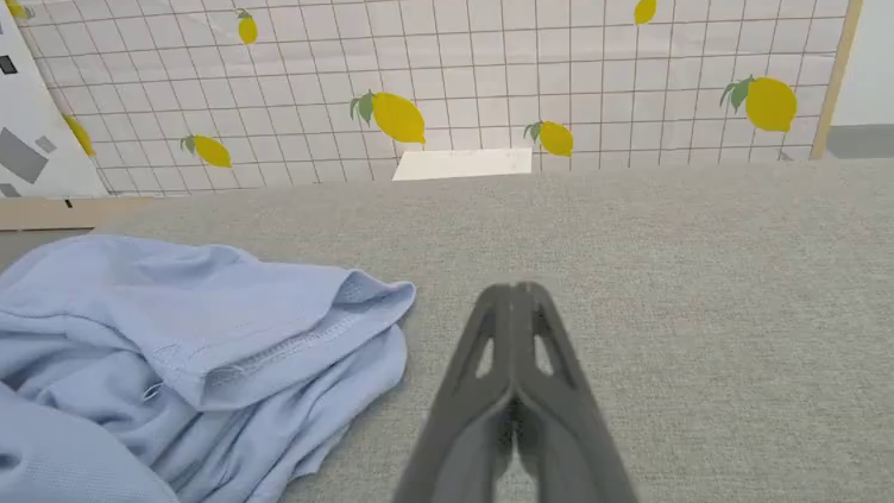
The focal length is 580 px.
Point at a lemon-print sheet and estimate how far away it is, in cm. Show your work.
Position in the image: (302, 16)
Edges: (20, 24), (843, 24)
Span in pixels = 843 − 20 = 823 px
Actual span ≈ 119.8 cm
Distance = focal length × actual span / span in pixels = 580 × 119.8 / 823 = 84.4 cm
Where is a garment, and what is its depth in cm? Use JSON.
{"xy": [101, 408], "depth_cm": 19.6}
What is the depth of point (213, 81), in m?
0.89
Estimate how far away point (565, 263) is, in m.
0.33
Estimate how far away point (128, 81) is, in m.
0.90
